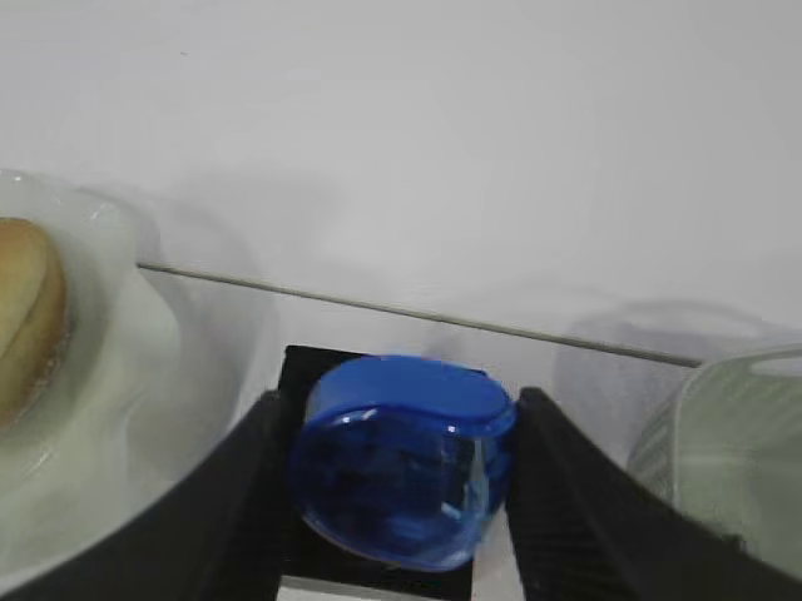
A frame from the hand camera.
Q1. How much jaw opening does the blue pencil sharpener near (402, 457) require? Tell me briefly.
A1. Something like 38 mm.

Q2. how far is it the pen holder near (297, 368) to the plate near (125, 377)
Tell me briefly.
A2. Around 139 mm.

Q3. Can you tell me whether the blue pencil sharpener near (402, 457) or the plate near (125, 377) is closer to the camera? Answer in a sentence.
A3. The blue pencil sharpener sits closer.

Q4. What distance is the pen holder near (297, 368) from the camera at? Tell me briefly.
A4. 216 mm or so.

